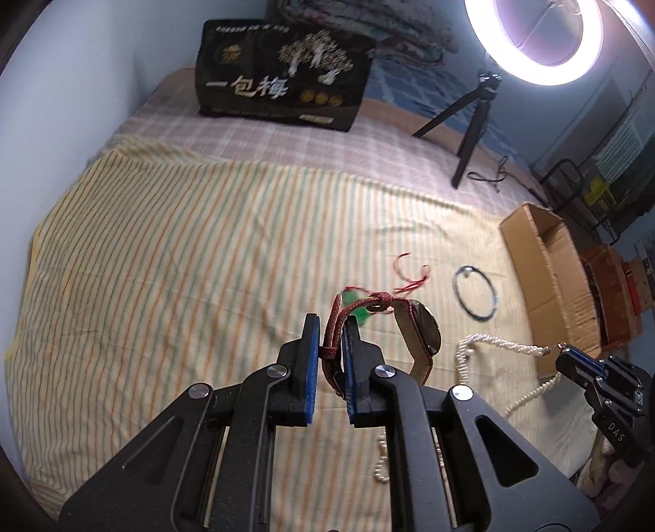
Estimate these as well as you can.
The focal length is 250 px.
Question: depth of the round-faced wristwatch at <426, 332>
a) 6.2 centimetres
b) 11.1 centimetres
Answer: b

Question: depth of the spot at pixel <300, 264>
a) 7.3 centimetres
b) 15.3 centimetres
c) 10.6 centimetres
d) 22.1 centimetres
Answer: d

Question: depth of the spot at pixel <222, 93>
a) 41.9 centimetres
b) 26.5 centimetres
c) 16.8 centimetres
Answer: b

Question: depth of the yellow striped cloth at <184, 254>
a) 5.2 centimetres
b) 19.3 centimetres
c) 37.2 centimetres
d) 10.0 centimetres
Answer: b

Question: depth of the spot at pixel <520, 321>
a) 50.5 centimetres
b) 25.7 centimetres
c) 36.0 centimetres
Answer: b

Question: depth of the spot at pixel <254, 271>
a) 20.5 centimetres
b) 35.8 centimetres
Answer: a

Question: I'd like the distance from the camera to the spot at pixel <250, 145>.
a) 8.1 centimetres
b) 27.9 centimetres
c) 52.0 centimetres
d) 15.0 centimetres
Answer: b

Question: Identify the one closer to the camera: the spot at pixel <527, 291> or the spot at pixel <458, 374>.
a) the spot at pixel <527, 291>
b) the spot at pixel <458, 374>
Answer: b

